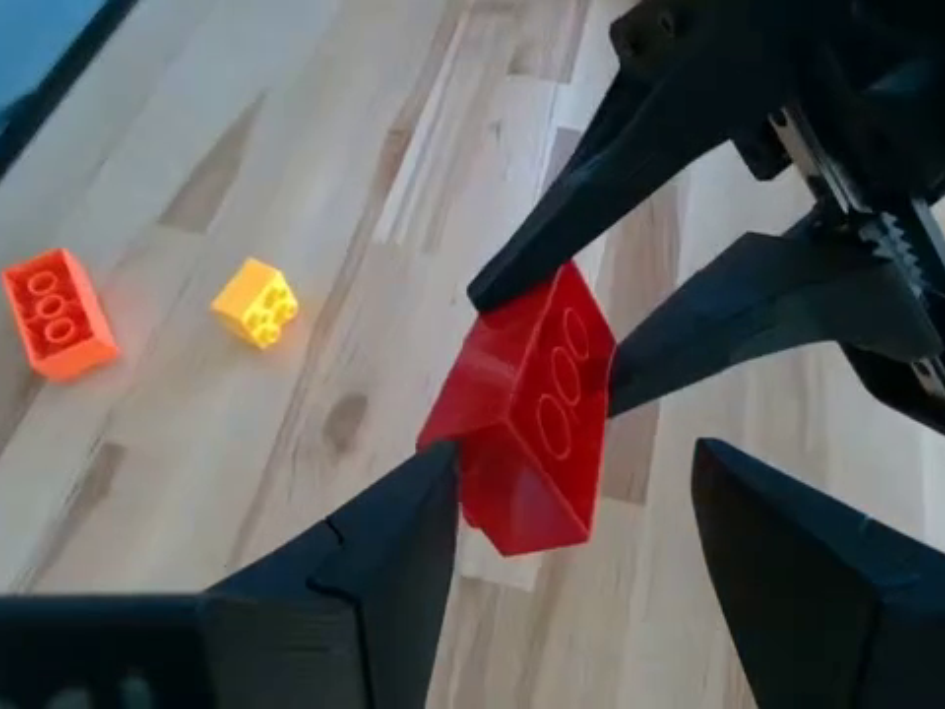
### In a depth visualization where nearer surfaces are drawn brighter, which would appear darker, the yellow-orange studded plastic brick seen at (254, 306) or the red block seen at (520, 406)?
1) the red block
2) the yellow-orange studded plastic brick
2)

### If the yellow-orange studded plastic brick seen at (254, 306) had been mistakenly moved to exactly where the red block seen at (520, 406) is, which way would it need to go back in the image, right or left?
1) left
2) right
1)

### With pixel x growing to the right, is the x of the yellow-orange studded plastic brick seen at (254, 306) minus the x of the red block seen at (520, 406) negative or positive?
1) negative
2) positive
1)

